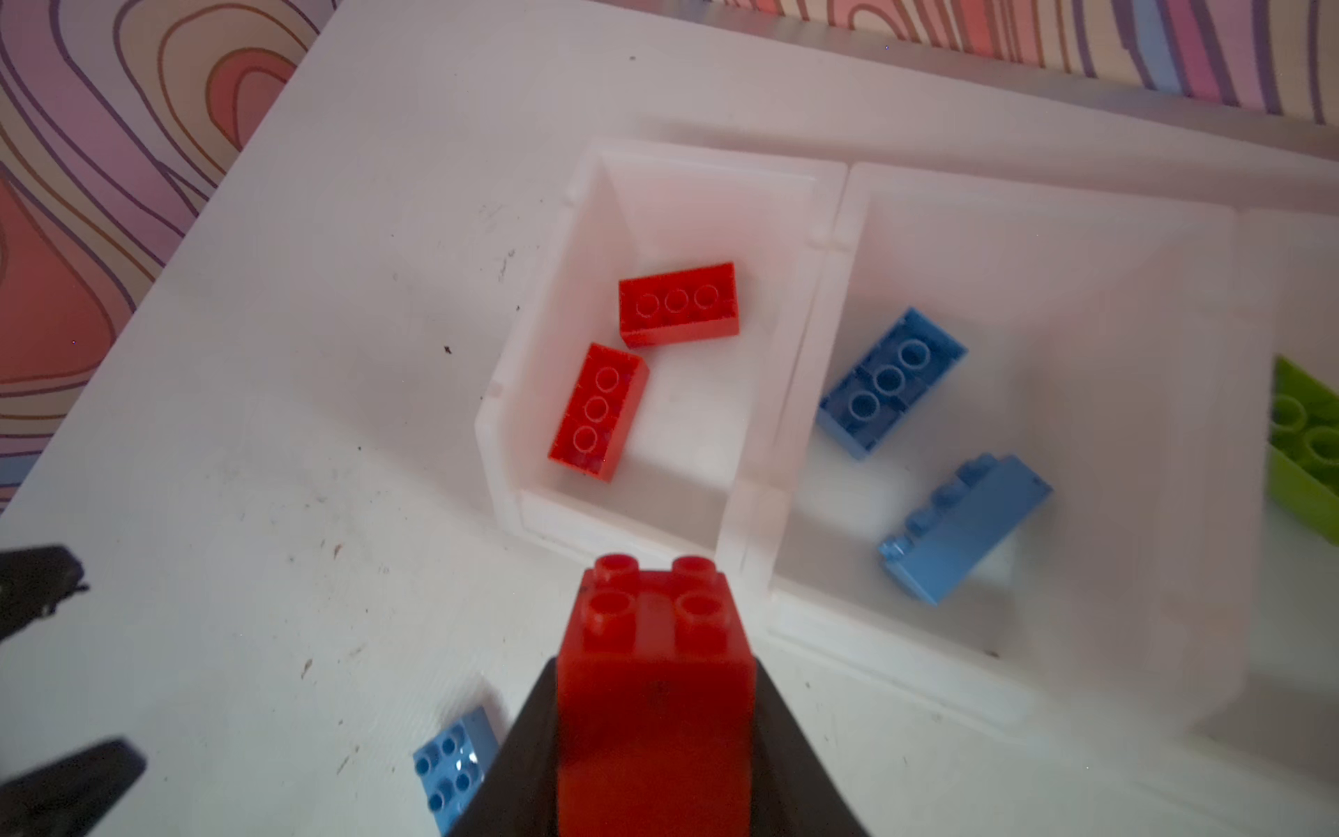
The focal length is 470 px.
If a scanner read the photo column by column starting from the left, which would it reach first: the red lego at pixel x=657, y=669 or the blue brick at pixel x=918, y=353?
the red lego
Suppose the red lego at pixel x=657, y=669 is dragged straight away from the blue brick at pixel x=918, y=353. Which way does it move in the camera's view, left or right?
left
